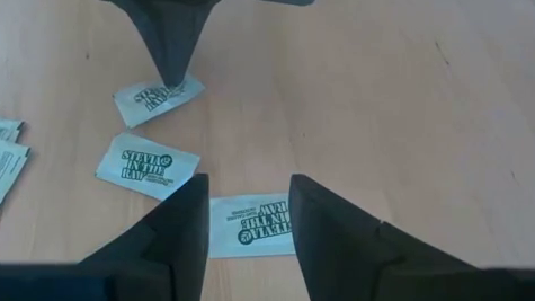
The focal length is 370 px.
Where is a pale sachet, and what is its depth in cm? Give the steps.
Position in the image: (148, 167)
Edge pixels: (138, 192), (155, 143)
Span in the image = √((155 - 138)² + (192 - 143)²) = 52 px
Physical span ≈ 3.4 cm
Depth = focal length · physical span / span in the image = 370 · 3.4 / 52 = 24.2 cm
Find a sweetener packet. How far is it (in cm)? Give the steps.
Position in the image: (145, 99)
Edge pixels: (119, 112), (194, 77)
Span in the image = √((194 - 119)² + (112 - 77)²) = 83 px
Physical span ≈ 5.8 cm
Depth = focal length · physical span / span in the image = 370 · 5.8 / 83 = 25.9 cm
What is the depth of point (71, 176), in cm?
24.1
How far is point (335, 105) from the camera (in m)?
0.240
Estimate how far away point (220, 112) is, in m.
0.249
